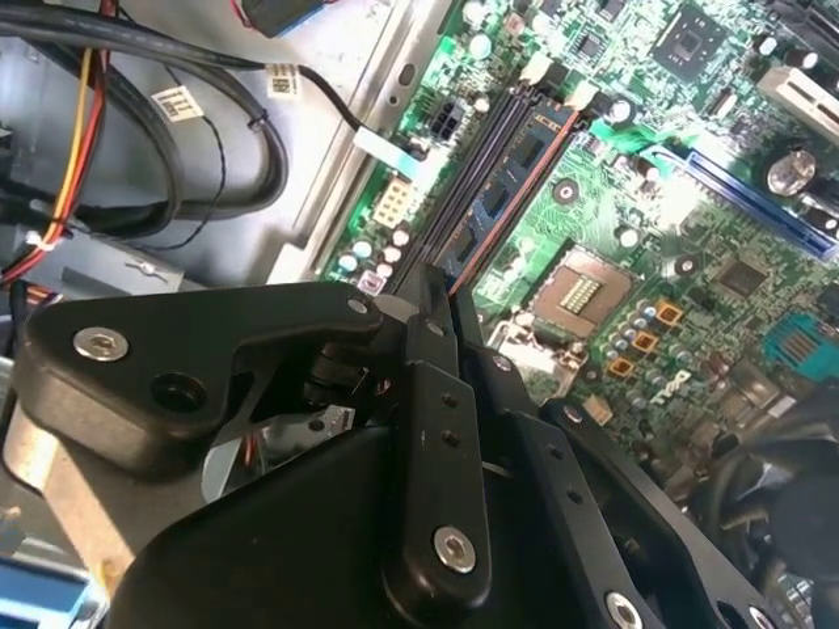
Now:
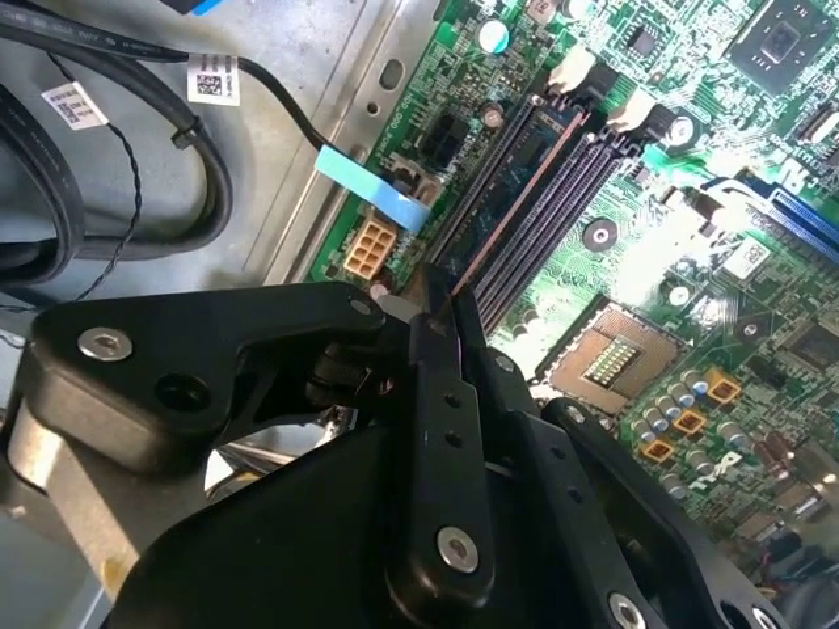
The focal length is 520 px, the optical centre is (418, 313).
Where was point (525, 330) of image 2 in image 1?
[511, 268]
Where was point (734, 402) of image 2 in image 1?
[680, 326]
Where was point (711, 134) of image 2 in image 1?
[643, 112]
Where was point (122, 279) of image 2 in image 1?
[206, 236]
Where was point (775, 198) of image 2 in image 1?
[692, 159]
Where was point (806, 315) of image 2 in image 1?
[730, 253]
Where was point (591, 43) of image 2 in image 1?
[552, 49]
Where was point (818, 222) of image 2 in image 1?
[729, 178]
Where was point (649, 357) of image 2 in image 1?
[609, 289]
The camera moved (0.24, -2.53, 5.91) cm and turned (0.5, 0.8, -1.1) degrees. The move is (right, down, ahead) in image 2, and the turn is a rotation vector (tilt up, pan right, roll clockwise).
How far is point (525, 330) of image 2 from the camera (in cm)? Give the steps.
Match in image 1: (511, 268)
Lens distortion: small
With the camera's turn undone = (511, 268) rotated by (-0.5, -0.8, 1.1) degrees = (504, 274)
Disparity in y = 274 - 330 = -56 px
Pixels from centre = 274 - 313 = -39 px
Depth = (focal length · move down - pixels from centre · move ahead) / disparity = (520 · (-2.53) - (-39) · 5.91) / (-56) = (-1315.6 - (-230.49)) / (-56) = -1085.11 / (-56) = 19.4 cm
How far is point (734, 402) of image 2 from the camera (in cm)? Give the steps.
Match in image 1: (680, 326)
Lens distortion: small
With the camera's turn undone = (680, 326) rotated by (-0.5, -0.8, 1.1) degrees = (671, 335)
Disparity in y = 335 - 402 = -67 px
Pixels from centre = 335 - 313 = 22 px
Depth = (focal length · move down - pixels from centre · move ahead) / disparity = (520 · (-2.53) - 22 · 5.91) / (-67) = (-1315.6 - 130.02) / (-67) = -1445.62 / (-67) = 21.6 cm
